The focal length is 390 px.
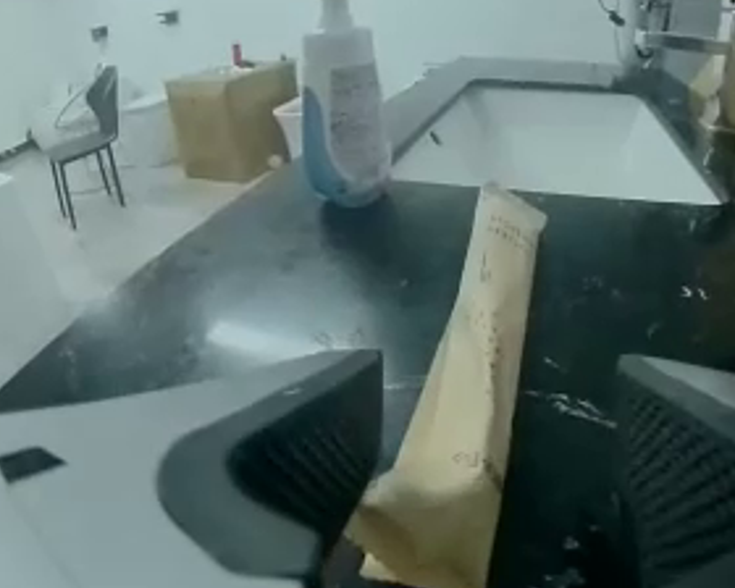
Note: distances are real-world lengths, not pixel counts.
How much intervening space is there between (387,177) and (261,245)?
0.104m

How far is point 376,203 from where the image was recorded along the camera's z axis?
0.298 m

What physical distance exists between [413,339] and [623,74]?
82.2 cm

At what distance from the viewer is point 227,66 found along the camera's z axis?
108.74 inches

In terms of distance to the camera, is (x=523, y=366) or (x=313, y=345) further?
(x=313, y=345)

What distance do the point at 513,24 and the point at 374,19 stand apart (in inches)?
38.59

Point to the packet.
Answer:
(465,374)

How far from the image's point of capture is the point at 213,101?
7.465ft

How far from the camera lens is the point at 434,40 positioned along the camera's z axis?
224.1 centimetres

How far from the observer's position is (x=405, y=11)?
2.192m

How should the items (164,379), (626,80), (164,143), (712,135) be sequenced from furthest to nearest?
(164,143), (626,80), (712,135), (164,379)

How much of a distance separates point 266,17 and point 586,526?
3.399 meters

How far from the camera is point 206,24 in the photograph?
2884mm

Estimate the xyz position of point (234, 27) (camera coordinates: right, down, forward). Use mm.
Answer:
(-1205, -2005, 2785)

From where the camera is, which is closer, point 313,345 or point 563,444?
point 563,444

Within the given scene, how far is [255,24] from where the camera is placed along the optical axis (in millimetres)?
2697

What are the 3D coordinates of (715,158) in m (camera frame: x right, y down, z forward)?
(0.345, -0.116, 0.279)

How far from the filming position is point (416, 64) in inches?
94.49
